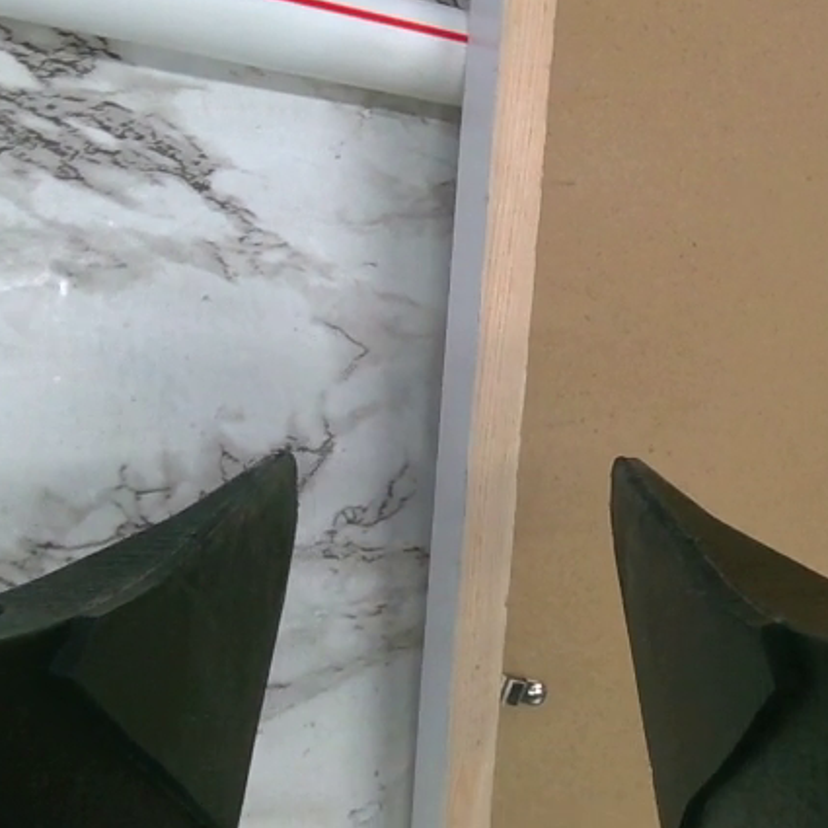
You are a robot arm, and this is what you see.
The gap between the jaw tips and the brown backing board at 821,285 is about 6 inches.
